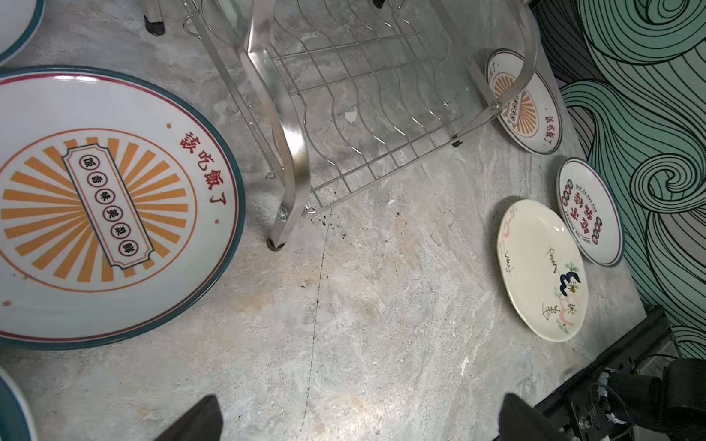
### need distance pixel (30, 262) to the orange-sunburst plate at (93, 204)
About 5.1cm

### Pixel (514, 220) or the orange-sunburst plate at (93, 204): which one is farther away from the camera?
Pixel (514, 220)

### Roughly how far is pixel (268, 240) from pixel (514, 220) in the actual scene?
About 36.5cm

